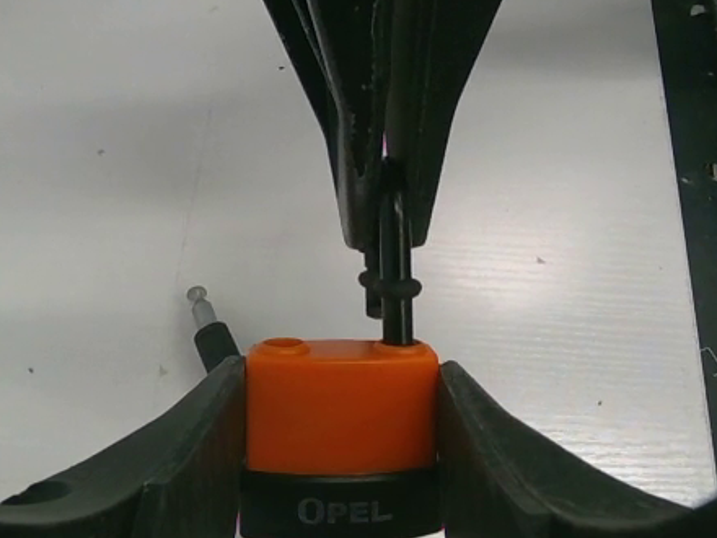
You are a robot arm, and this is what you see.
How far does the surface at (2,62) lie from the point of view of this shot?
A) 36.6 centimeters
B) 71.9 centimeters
A) 36.6 centimeters
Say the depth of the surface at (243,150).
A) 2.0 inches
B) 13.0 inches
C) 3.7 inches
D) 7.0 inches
B) 13.0 inches
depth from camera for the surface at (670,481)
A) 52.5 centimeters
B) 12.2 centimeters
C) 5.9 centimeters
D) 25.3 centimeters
D) 25.3 centimeters
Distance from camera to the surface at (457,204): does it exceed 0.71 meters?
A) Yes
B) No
B) No
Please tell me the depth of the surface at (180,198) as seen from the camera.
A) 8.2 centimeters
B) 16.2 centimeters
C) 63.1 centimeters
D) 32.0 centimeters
D) 32.0 centimeters
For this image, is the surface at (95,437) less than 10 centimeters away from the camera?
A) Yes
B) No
B) No
